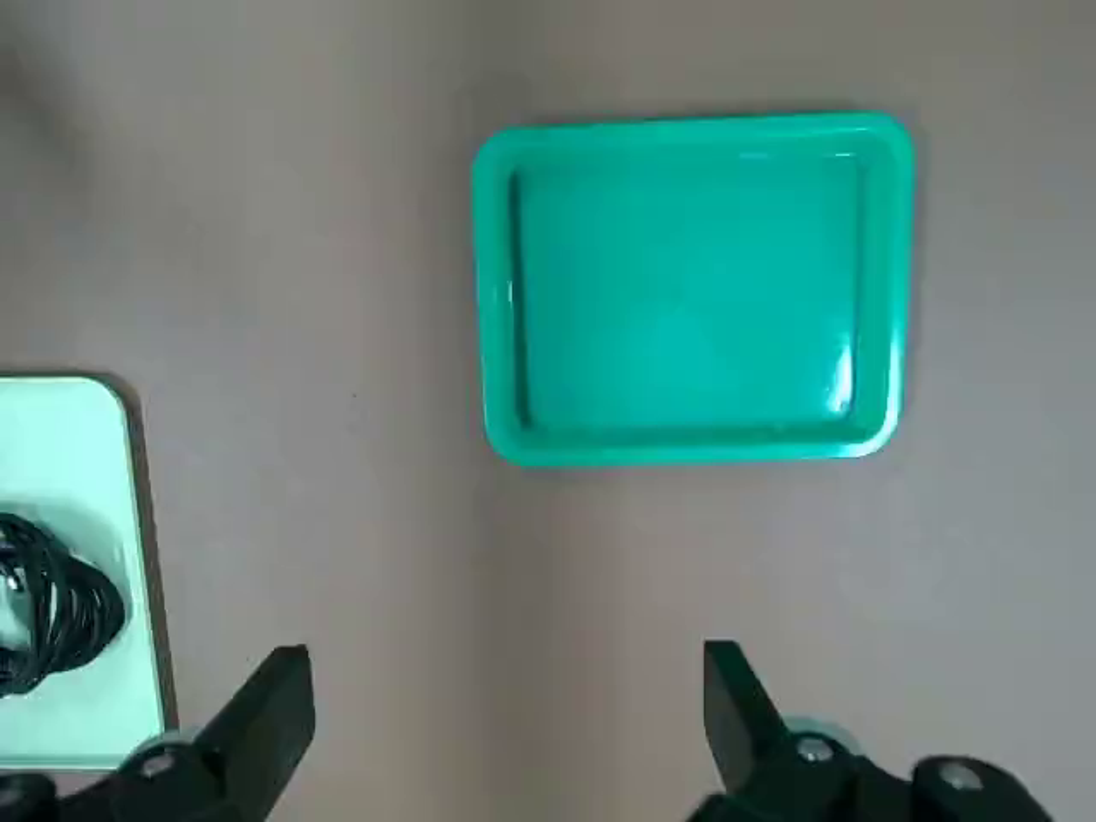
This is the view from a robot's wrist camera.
1. Confirm or deny: the emerald-green square plastic tray at (694, 281) is wider than 600 millimetres.
Nope.
2. I'm wondering how far the pale mint-green tray at (65, 466) is from the emerald-green square plastic tray at (694, 281). In mm, please. Roughly is fine.
576 millimetres.
3. Need depth of the emerald-green square plastic tray at (694, 281) from the camera. In mm, please. Roughly is fine.
542 millimetres.
